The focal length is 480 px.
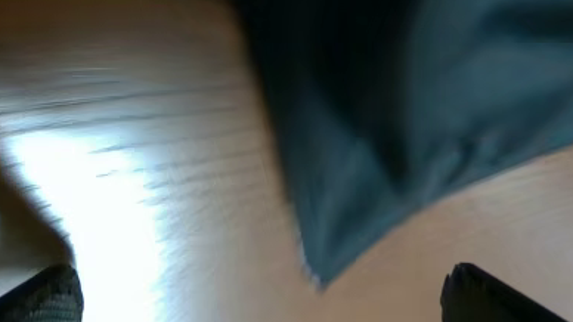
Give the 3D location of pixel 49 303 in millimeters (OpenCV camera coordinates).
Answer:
(-41, 25, 83)

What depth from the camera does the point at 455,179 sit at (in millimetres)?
145

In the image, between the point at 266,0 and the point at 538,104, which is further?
the point at 538,104

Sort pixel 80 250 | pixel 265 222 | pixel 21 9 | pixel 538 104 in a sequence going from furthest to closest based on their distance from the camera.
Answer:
pixel 538 104 > pixel 265 222 > pixel 80 250 > pixel 21 9

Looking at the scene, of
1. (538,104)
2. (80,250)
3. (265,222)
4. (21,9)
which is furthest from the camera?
(538,104)

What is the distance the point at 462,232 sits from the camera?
0.17 metres

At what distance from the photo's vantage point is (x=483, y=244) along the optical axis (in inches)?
6.94

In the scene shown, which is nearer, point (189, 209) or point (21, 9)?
point (21, 9)

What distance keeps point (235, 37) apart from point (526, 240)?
0.15 m

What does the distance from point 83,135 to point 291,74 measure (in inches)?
1.69

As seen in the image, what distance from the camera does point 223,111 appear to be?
9.8 cm

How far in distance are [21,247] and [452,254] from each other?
0.13 meters

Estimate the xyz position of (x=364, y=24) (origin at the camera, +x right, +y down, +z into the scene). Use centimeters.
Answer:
(1.7, -3.0, 10.2)

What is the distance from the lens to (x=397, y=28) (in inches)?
4.21

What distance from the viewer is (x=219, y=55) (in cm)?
9.1

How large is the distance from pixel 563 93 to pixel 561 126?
0.01 meters

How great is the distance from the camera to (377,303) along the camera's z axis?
0.535 ft

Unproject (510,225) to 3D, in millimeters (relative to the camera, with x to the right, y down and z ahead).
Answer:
(80, 23, 178)

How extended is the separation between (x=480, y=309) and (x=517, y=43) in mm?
76

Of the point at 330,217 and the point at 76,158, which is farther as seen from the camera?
the point at 330,217

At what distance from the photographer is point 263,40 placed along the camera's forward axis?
93 mm

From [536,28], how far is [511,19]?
0.01 metres

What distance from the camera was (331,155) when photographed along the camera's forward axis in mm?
117
